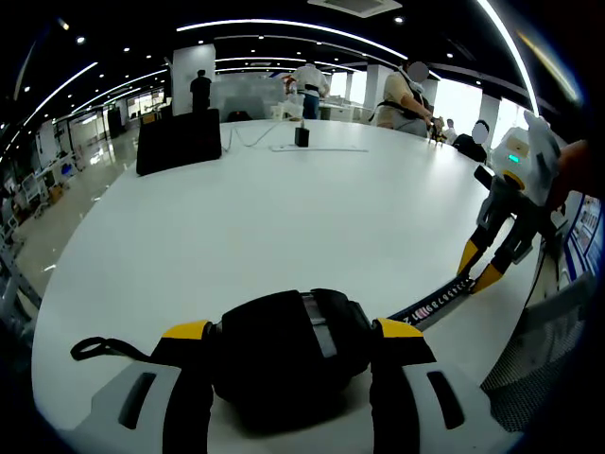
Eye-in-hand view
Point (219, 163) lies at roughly 43 centimetres from the camera.
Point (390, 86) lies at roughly 114 centimetres from the camera.
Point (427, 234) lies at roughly 27 centimetres from the camera.
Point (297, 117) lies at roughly 92 centimetres from the camera.
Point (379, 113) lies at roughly 135 centimetres from the camera.
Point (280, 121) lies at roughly 91 centimetres from the camera.
